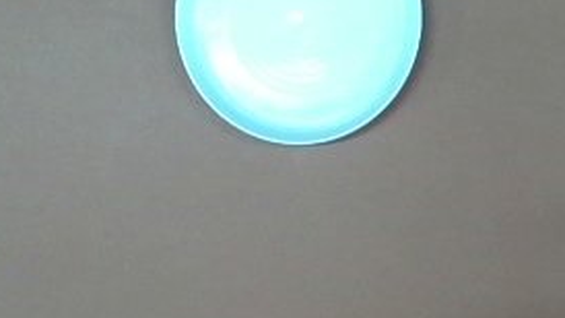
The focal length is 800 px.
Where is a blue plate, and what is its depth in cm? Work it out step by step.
Location: (302, 17)
Edges: (174, 17), (423, 17)
Size in pixels = 423 − 174 = 249 px
Actual size ≈ 18.7 cm
Distance = focal length × actual size ÷ size in pixels = 800 × 18.7 ÷ 249 = 60.1 cm
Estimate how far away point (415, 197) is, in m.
0.625
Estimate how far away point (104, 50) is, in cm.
62.2
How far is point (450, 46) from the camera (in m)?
0.606
